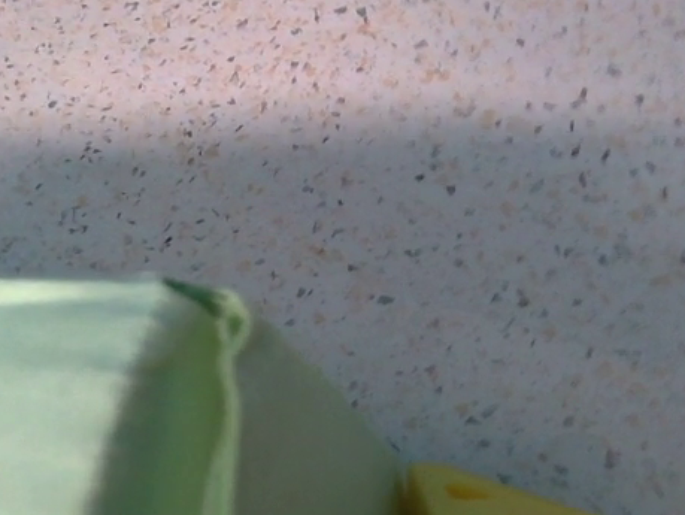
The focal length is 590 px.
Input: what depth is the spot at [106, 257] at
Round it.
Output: From the lens, the spot at [106, 257] is about 17 centimeters away.
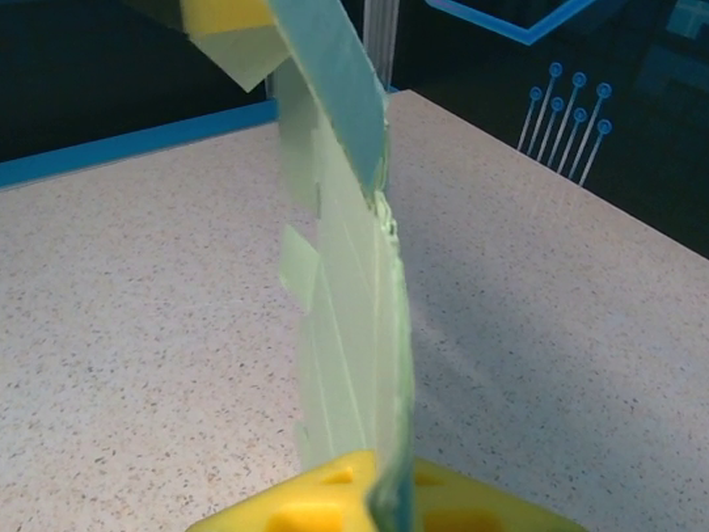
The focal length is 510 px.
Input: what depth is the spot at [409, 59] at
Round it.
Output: From the lens, the spot at [409, 59] is about 88 centimeters away.
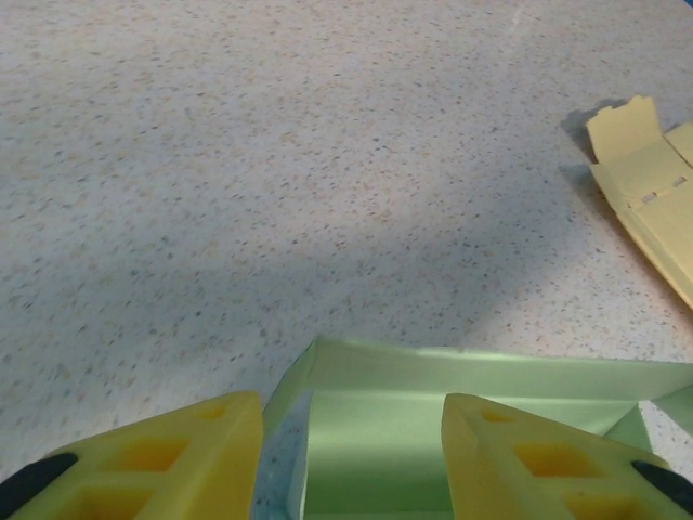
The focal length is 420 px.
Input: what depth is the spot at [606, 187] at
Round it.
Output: From the lens, the spot at [606, 187] is about 34 centimeters away.
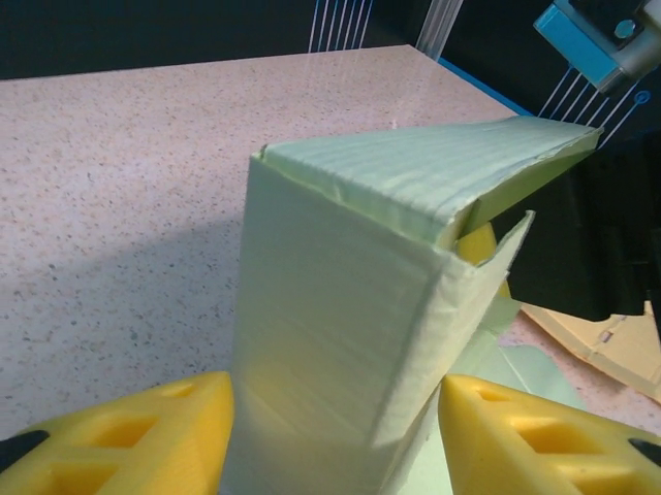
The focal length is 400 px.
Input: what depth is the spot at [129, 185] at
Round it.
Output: From the lens, the spot at [129, 185] is about 35 centimeters away.
